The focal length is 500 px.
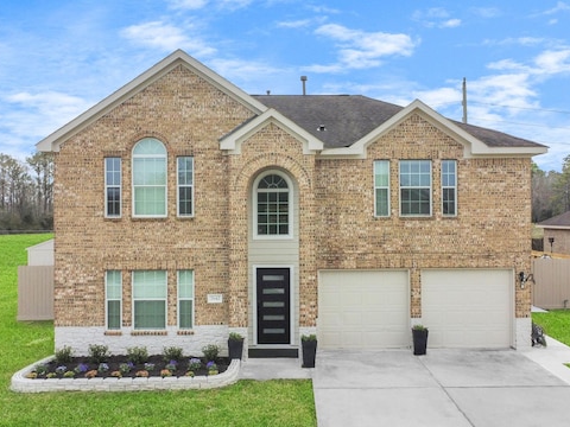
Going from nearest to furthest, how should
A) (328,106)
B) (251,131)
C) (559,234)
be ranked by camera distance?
(251,131), (328,106), (559,234)

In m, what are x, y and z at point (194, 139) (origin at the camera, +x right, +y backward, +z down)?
(-2.31, -12.69, -1.89)

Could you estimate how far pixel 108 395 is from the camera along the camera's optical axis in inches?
394

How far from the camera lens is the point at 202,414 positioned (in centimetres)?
893

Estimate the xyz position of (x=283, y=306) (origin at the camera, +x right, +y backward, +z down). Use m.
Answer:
(-0.04, -12.74, 2.40)

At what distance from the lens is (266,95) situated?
56.1 feet

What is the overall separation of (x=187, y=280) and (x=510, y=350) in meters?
8.65

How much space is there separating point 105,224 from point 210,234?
2.71 meters

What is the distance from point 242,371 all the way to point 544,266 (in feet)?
42.2

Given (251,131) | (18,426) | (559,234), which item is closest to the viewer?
(18,426)

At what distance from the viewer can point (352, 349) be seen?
13.2 meters

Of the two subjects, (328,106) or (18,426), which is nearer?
(18,426)

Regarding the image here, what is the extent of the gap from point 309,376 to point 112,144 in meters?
7.53

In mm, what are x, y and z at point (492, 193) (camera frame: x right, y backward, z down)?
(5501, -13032, -521)

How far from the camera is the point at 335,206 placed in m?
13.1

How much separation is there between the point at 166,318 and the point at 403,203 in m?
6.85

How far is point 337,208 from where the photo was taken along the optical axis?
13.1 meters

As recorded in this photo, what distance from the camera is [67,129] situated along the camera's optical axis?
494 inches

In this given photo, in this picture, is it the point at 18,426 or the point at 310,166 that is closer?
the point at 18,426

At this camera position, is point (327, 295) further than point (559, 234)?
No

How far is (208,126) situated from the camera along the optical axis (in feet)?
41.6

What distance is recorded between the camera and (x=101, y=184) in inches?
502

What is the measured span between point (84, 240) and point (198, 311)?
3429 millimetres
